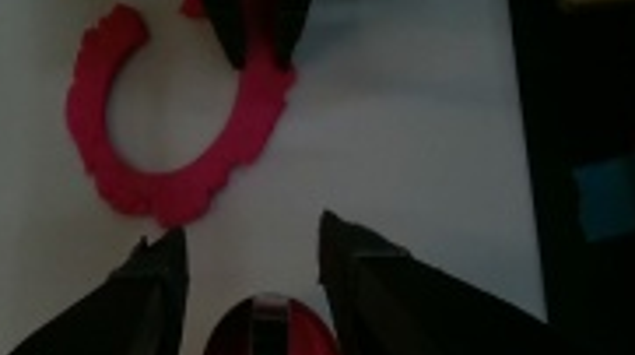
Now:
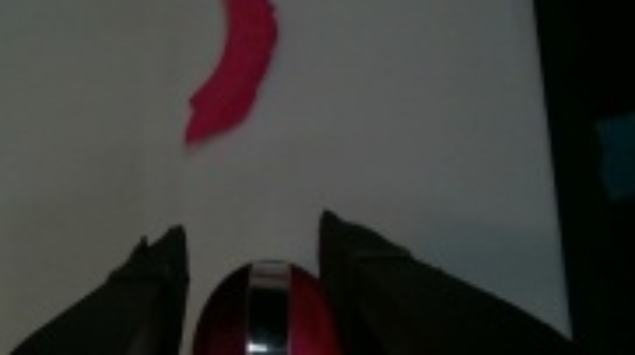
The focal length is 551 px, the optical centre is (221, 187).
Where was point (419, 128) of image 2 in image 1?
[410, 173]
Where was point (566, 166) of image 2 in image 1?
[547, 210]
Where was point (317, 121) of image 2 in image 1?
[315, 166]
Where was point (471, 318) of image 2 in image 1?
on the gripper
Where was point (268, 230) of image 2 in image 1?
[270, 267]
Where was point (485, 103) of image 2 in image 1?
[472, 151]
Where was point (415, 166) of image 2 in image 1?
[407, 209]
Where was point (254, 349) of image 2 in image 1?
out of view
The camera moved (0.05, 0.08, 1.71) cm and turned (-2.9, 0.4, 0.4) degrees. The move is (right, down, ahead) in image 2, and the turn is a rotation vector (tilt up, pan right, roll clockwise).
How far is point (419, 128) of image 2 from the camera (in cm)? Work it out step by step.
Same point in image 1: (410, 173)
Lens distortion: small, but non-square pixels can throw off triangulation
Depth by eye ≈ 21.7 cm
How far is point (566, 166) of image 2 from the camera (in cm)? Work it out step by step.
Same point in image 1: (547, 210)
Lens distortion: small
Without the rotation = (547, 210) rotated by (2.9, -0.4, -0.4) degrees = (542, 180)
Parallax in x = 542 - 566 = -24 px
Pixels from centre = 542 - 221 = 321 px
Depth = (focal length * move right - pixels from centre * move ahead) / parallax = (551 * 0.05 - 321 * 1.71) / (-24) = (27.55 - 548.91) / (-24) = -521.36 / (-24) = 21.7 cm
